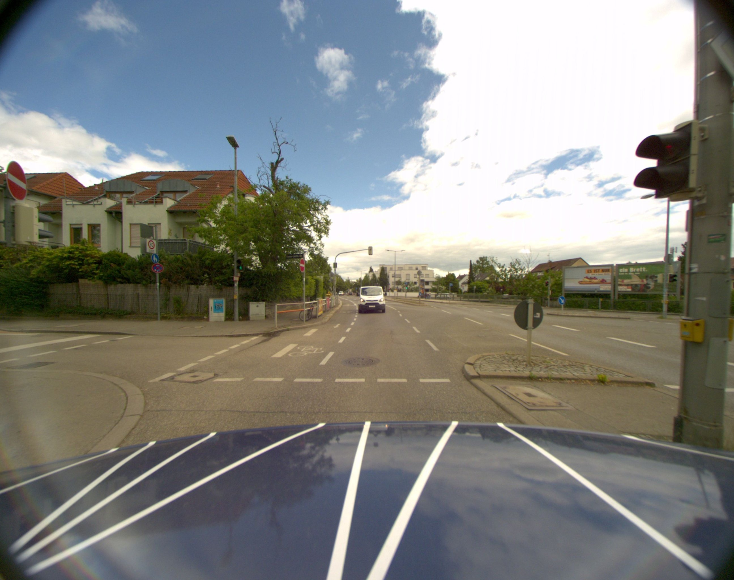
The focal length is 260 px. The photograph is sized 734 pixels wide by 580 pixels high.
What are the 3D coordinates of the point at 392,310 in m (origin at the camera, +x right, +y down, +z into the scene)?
(1.82, 1.34, 19.35)

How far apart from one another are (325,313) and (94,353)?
1179cm

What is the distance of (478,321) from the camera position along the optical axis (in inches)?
499

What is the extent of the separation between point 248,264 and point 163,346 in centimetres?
552

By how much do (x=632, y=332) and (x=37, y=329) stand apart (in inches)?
898

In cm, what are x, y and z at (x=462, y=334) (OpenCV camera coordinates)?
(328, 145, 895)

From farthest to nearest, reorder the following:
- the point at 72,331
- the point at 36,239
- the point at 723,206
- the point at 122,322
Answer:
the point at 122,322 > the point at 72,331 > the point at 36,239 > the point at 723,206

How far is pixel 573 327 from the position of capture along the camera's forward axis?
10.8 metres

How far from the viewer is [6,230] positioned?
3969mm

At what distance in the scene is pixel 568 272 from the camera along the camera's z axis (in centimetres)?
2716

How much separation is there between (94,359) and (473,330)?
11.2 m

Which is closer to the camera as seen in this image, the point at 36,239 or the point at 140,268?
the point at 36,239

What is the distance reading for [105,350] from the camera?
7220 millimetres

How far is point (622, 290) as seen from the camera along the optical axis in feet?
80.8

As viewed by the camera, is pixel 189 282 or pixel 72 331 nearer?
pixel 72 331

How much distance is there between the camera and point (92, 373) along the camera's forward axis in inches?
211

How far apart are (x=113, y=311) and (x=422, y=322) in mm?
14342

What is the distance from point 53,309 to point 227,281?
7652 millimetres

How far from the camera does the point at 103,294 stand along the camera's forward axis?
38.8 ft

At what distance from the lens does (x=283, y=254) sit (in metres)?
13.4

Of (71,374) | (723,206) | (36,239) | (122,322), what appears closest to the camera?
(723,206)

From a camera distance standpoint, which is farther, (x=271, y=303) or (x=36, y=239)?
(x=271, y=303)

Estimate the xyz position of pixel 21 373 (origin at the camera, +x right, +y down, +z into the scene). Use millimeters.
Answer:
(-7177, 1663, 5329)
